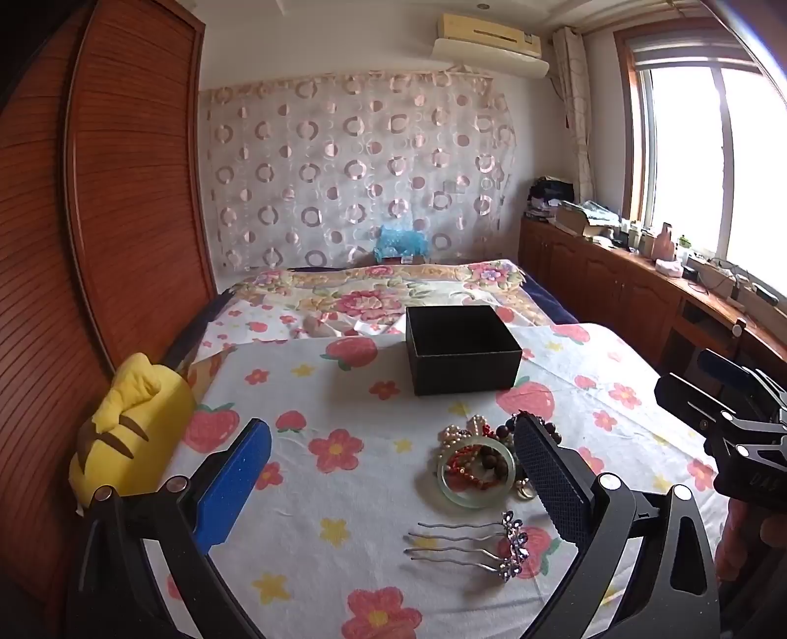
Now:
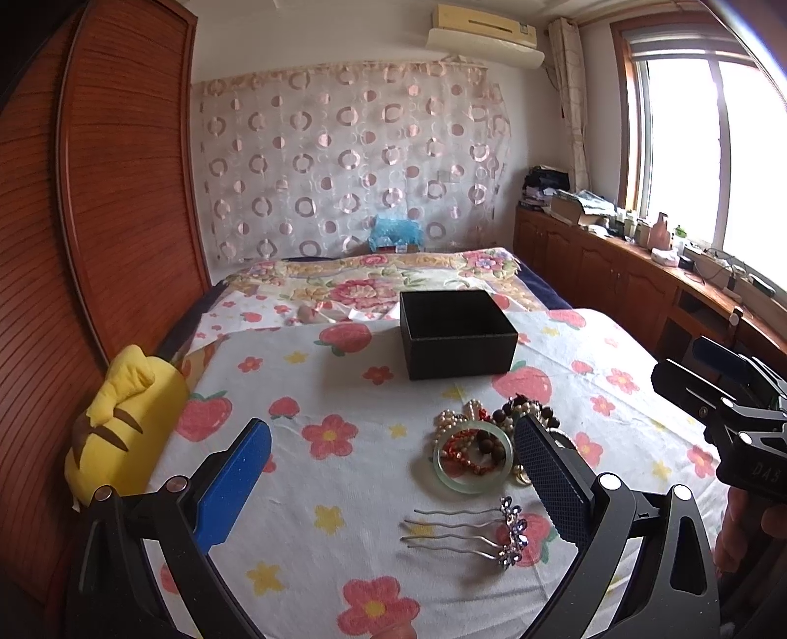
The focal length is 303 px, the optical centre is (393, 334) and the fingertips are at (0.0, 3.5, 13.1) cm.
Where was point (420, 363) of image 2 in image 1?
[425, 378]
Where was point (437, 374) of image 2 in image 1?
[442, 390]
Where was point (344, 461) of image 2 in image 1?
[350, 475]
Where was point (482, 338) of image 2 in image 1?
[487, 355]
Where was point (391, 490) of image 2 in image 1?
[395, 503]
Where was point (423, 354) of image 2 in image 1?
[429, 369]
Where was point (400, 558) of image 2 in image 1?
[404, 569]
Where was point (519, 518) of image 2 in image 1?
[520, 532]
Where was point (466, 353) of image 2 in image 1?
[471, 370]
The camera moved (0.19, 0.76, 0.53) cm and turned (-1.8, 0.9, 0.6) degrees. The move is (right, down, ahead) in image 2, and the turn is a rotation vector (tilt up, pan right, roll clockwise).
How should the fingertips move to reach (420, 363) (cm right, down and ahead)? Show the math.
Same point in image 1: (425, 378)
Lens distortion: small
Without the rotation = (425, 378) rotated by (1.8, -0.9, -0.6) degrees = (420, 368)
Parallax in y = 368 − 363 = 5 px, too small to triangulate
Depth ≈ 33.8 cm
Right of the camera = (x − centre x) × depth ÷ focal length = (420 − 393) × 33.8 ÷ 303 = 3.0 cm
Down from the camera = (y − centre y) × depth ÷ focal length = (363 − 334) × 33.8 ÷ 303 = 3.2 cm
Offset = (right, down, depth) − fingertips = (3.0, 3.2, 33.8) − (0.0, 3.5, 13.1) = (3.0, -0.3, 20.7) cm
If I closed now, would that point be between the fingertips? no
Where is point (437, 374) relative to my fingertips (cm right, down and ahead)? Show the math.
Same point in image 1: (442, 390)
Lens distortion: small
Without the rotation = (442, 390) rotated by (1.8, -0.9, -0.6) degrees = (437, 380)
Parallax in y = 380 − 374 = 6 px, too small to triangulate
Depth ≈ 34.9 cm
Right of the camera ≈ 5.2 cm
Down from the camera ≈ 4.7 cm
Offset = (right, down, depth) − fingertips = (5.2, 4.7, 34.9) − (0.0, 3.5, 13.1) = (5.2, 1.2, 21.8) cm
If I closed now, would that point be between the fingertips? no
